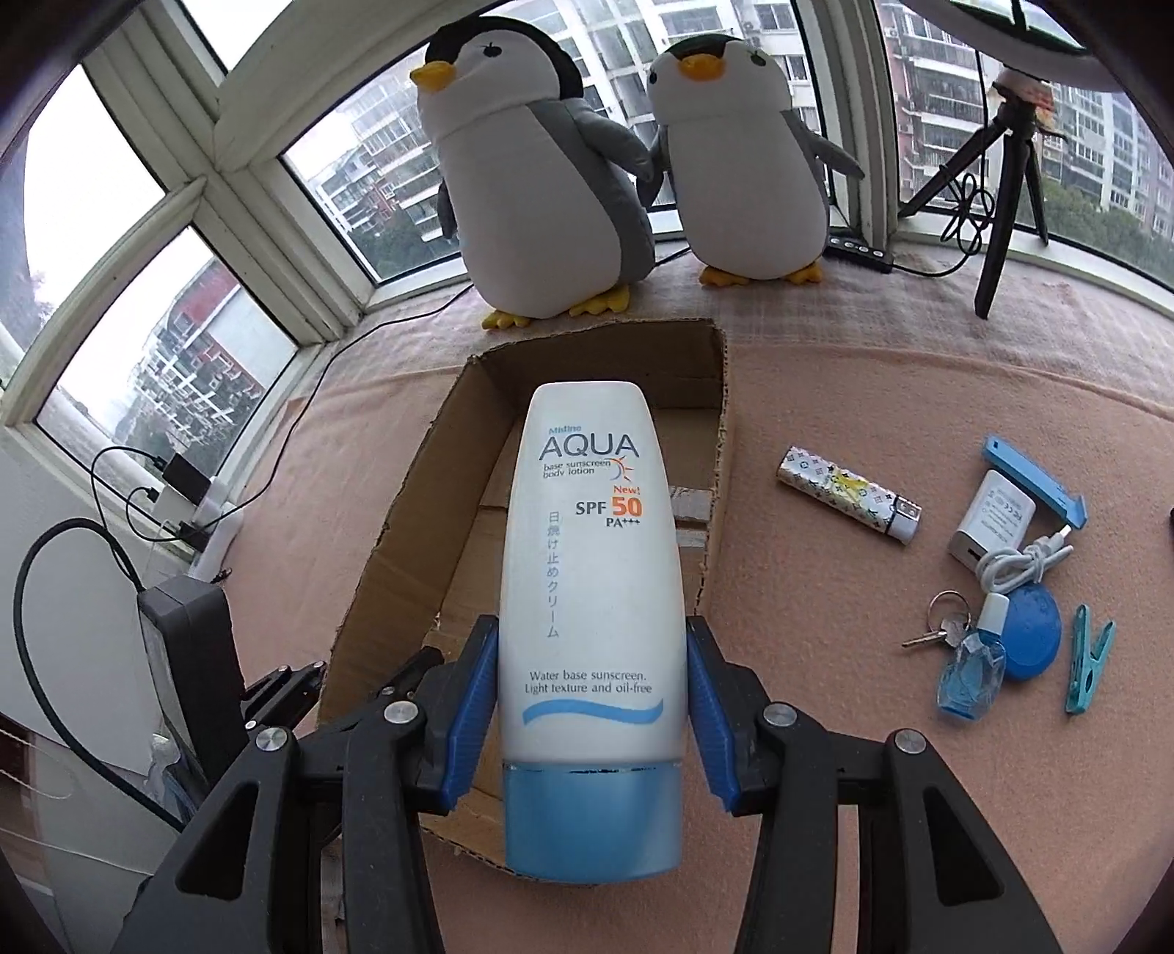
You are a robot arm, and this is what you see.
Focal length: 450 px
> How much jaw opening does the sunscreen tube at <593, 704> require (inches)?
1.7 inches
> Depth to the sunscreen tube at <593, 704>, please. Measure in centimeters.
9.1 centimeters
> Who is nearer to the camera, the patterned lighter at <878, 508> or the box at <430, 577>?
the patterned lighter
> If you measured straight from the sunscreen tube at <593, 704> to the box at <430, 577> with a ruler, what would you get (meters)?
0.194 meters
